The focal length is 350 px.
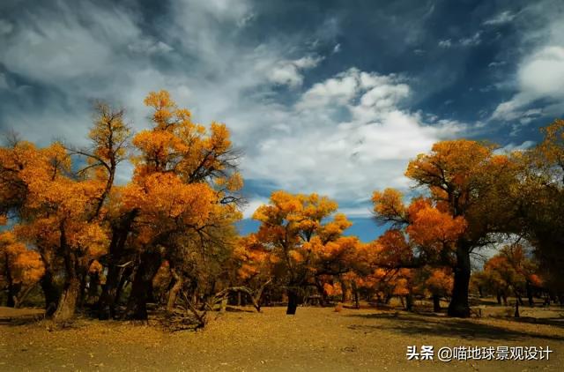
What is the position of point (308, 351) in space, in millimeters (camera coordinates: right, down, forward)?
(955, 5870, 12422)

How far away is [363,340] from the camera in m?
14.7

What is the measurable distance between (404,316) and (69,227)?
2356 centimetres

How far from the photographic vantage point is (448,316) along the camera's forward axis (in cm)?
2634

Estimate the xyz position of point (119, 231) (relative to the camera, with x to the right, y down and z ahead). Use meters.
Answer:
(-9.75, 2.72, 20.97)

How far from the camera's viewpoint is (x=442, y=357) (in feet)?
37.8

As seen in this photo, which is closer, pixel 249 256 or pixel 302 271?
pixel 302 271

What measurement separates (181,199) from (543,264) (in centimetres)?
1805

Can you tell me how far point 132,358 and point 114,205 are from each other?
38.5ft

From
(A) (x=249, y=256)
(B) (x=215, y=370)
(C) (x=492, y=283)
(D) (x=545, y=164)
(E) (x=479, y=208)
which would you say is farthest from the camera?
(C) (x=492, y=283)

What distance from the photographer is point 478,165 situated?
2364 centimetres

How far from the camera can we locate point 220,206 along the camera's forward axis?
20.7 meters

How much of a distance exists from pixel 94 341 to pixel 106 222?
8767 millimetres

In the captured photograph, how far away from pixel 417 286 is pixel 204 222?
38006 millimetres

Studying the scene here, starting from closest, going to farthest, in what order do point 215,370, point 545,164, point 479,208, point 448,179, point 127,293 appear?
point 215,370 → point 545,164 → point 479,208 → point 448,179 → point 127,293

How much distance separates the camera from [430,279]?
41.2 metres

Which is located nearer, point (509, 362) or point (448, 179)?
point (509, 362)

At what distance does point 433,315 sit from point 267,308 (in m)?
22.4

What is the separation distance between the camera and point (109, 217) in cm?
2053

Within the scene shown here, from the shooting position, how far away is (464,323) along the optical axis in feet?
72.5

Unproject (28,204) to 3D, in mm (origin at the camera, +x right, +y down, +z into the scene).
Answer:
(-12137, 865, 16750)

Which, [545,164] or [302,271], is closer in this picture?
[545,164]

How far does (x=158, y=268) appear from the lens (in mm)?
21219
